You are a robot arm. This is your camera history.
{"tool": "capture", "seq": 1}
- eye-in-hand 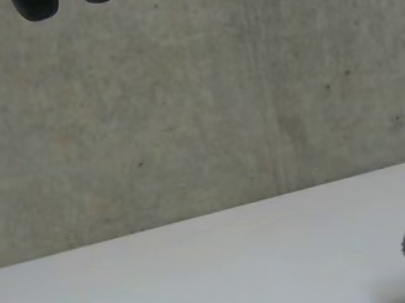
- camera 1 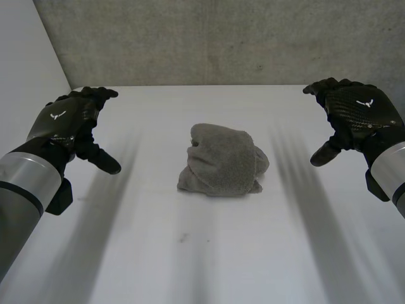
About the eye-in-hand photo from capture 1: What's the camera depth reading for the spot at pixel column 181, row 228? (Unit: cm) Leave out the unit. 73.5
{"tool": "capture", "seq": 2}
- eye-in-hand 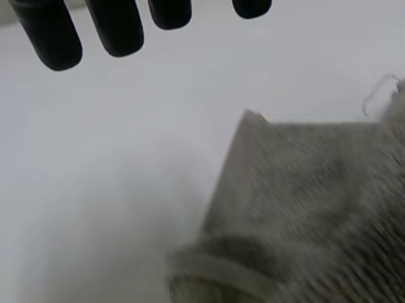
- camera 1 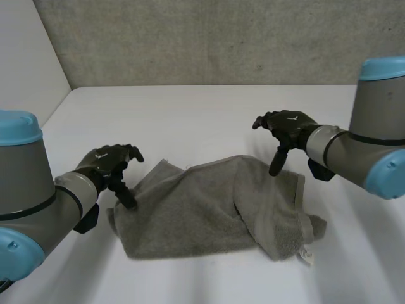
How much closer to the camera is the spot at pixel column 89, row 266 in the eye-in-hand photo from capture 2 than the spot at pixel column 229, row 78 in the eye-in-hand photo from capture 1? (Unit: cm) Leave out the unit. 50.0
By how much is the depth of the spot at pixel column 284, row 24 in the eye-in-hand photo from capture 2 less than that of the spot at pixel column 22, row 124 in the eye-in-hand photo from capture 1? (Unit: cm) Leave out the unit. 20.9
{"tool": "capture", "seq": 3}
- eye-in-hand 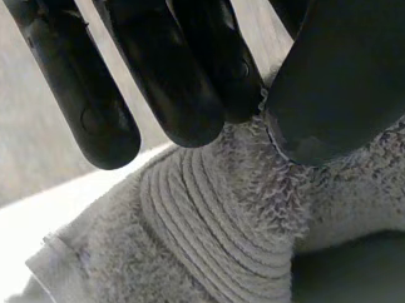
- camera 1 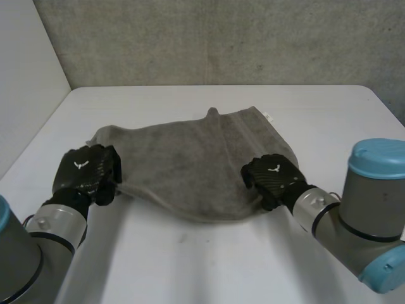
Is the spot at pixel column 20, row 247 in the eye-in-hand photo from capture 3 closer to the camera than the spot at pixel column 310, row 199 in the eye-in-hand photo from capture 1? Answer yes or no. yes
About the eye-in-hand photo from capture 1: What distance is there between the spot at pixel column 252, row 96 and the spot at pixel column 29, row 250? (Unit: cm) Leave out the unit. 40.0
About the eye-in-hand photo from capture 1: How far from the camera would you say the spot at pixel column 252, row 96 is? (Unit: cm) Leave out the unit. 74.8
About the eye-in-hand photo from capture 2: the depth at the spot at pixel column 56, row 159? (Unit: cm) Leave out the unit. 33.4
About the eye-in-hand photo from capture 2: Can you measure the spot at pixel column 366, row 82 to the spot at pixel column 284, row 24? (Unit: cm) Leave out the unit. 16.4
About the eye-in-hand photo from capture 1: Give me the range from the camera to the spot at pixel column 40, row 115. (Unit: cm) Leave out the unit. 71.1
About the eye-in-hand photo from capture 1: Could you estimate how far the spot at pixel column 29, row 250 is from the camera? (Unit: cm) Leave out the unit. 74.2
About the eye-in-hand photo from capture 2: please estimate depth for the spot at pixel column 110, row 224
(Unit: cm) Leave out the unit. 26.3
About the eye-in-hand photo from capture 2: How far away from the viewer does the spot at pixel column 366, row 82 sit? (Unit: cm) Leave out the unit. 36.2
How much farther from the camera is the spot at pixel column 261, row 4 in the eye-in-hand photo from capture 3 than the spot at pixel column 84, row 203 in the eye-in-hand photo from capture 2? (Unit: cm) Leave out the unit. 44.6
